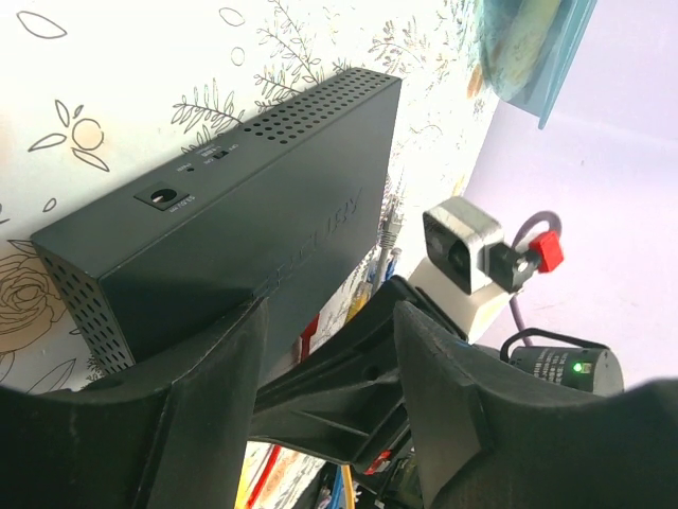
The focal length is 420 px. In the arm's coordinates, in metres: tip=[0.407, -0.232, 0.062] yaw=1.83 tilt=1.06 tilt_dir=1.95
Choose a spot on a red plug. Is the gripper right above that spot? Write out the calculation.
Red plug: pixel (547, 243)
Going straight down, the gripper lands at: (273, 284)
Gap right in the picture ≈ 0.110 m
Gap up in the picture ≈ -0.024 m, after correcting for the viewing angle (in raw pixels, the point is above the landing spot)
Picture right, in the arm's axes = (cos(yaw), sin(yaw)) = (cos(1.83), sin(1.83)) = (-0.256, 0.967)
Picture up, in the arm's axes = (-sin(yaw), cos(yaw)) = (-0.967, -0.256)
Move = gap right * picture right + gap up * picture up = 0.110 * (-0.256, 0.967) + (-0.024) * (-0.967, -0.256) = (-0.005, 0.113) m
New position = tip + move = (0.407, -0.232) + (-0.005, 0.113) = (0.402, -0.119) m
Distance to move = sqrt((-0.005)^2 + 0.113^2) = 0.113 m
Lined up (within 0.02 m)? 0.113 >= 0.02, so no
